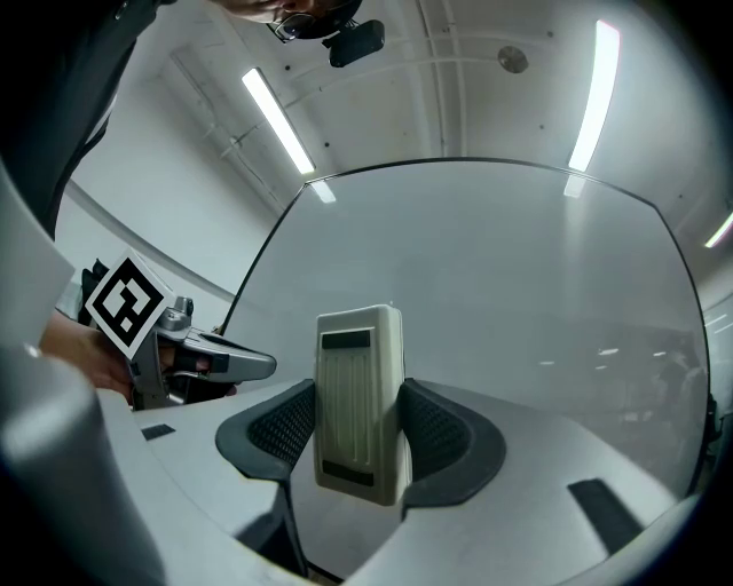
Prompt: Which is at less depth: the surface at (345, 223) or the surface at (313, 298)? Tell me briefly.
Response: It's the surface at (313, 298).

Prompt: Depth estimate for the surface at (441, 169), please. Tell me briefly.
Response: Roughly 352 millimetres.

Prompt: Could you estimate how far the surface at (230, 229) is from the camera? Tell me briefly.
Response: Maybe 2105 millimetres.

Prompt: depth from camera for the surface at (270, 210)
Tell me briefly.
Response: 2678 millimetres, roughly.

